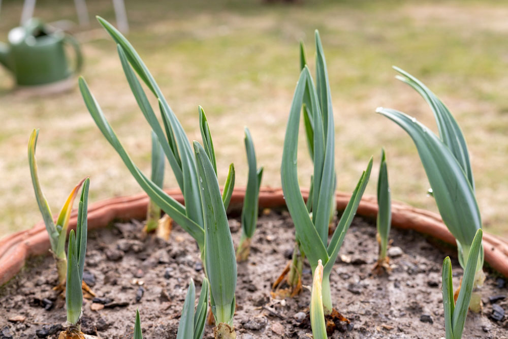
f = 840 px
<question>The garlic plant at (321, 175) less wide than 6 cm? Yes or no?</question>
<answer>No.</answer>
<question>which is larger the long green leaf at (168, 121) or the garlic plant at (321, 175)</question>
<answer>The garlic plant.</answer>
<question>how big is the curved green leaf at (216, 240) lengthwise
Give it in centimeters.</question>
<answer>15.4 cm.</answer>
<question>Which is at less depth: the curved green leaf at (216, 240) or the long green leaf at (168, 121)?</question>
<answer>The curved green leaf.</answer>
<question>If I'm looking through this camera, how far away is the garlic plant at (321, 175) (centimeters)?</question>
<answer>77.6 cm.</answer>
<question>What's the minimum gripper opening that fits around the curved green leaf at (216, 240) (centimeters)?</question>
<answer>2.2 cm.</answer>
